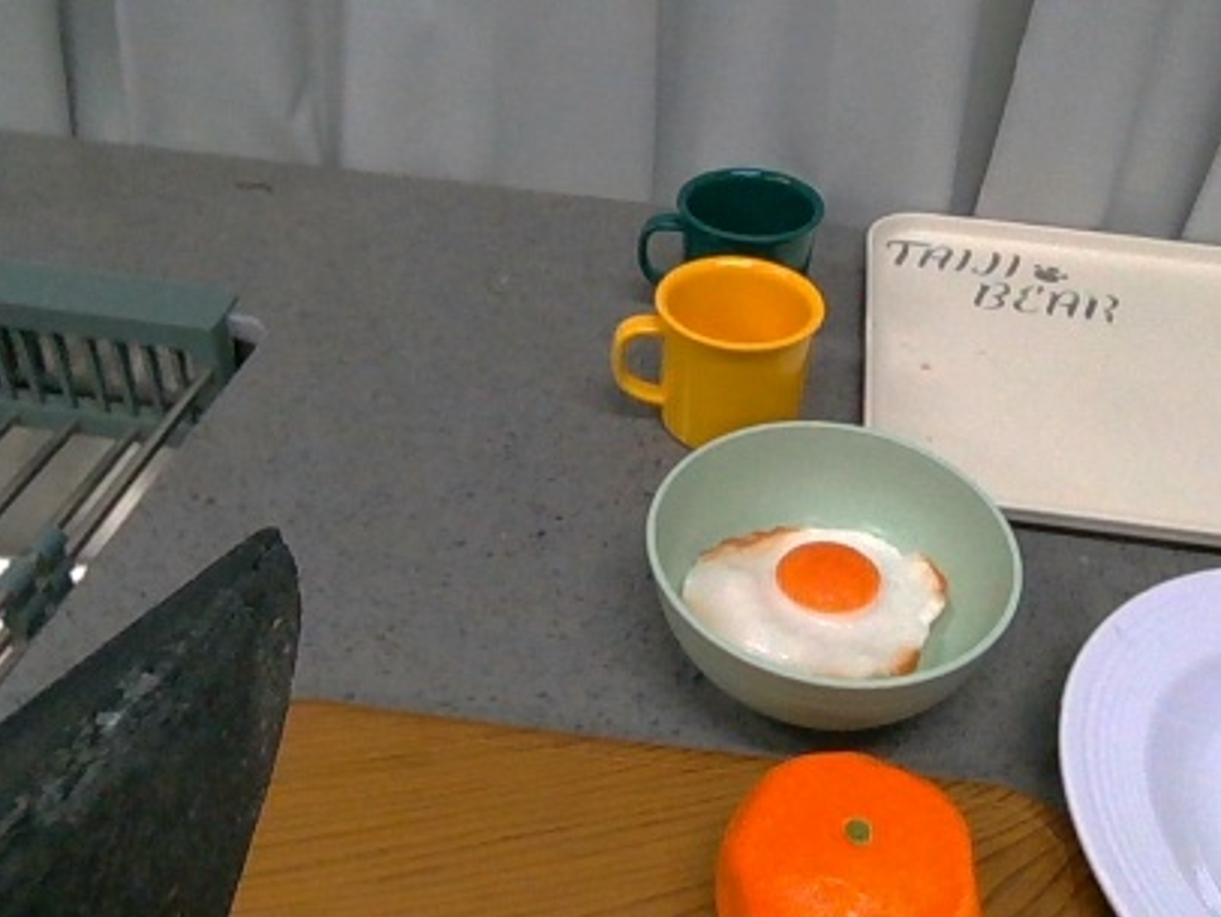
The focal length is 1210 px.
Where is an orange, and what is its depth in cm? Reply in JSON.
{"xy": [843, 879], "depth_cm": 31.1}
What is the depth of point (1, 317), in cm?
64.5
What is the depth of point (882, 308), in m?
0.678
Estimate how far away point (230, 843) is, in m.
0.088
